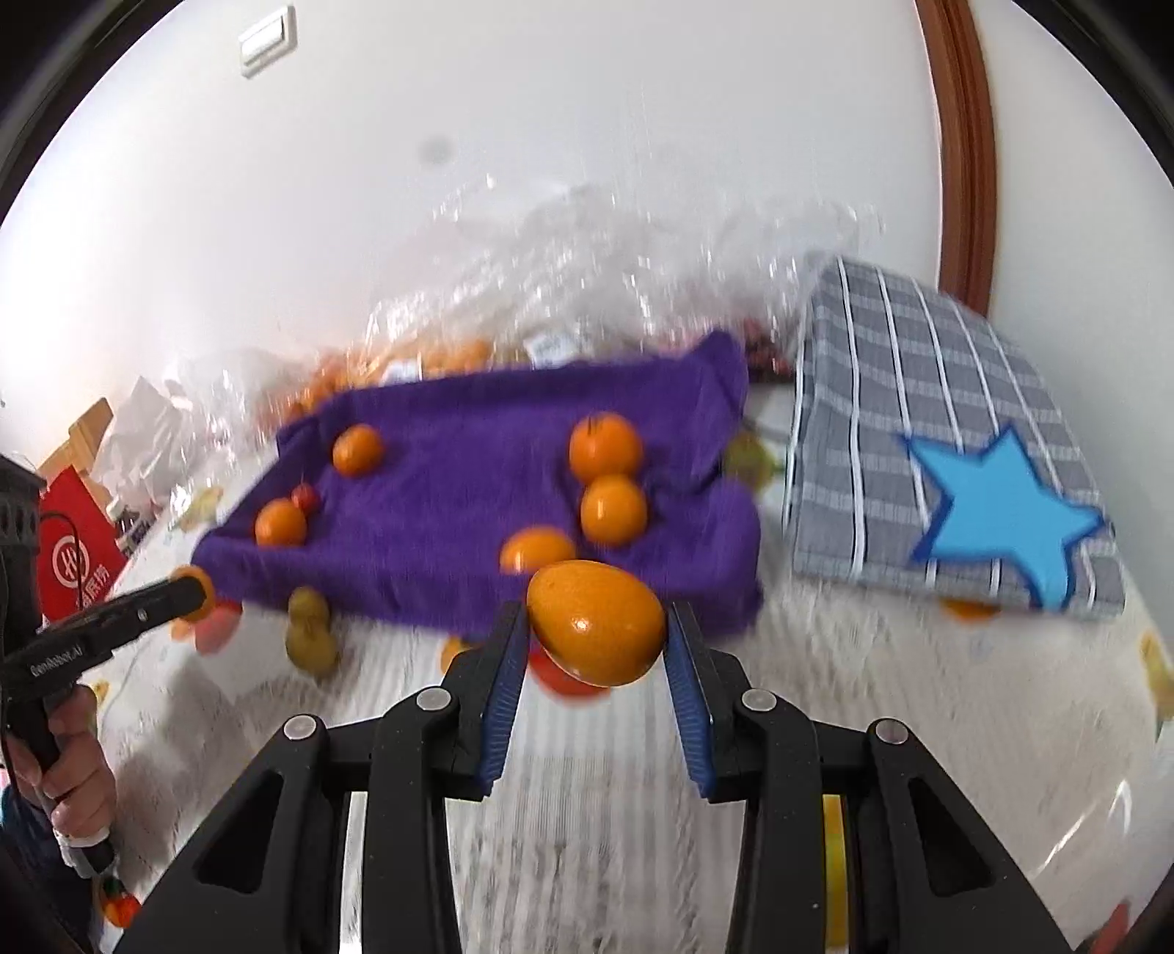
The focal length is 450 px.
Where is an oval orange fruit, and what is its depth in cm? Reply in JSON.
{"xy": [596, 621], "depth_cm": 10.9}
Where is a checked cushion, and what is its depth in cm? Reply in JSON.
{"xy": [918, 411], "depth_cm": 24.7}
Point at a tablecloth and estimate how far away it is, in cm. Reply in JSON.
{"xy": [918, 705], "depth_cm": 14.1}
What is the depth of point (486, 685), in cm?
8.3
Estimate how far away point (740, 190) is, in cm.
38.2
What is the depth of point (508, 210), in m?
0.398
